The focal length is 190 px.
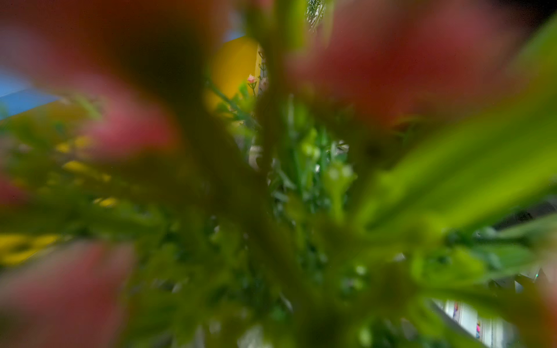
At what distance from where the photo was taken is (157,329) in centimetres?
6.9

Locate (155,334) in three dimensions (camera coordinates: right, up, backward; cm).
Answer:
(-4.2, -5.2, -6.6)

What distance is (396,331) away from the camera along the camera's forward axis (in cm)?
6.7

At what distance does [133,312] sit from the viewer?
65mm

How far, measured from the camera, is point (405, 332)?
7.0cm

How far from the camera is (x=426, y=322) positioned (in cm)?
6.7

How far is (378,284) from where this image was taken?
2.46 inches

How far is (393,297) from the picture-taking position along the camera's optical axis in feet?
0.201

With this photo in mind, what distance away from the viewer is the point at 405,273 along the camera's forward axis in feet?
0.202

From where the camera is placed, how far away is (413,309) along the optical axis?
0.206 ft
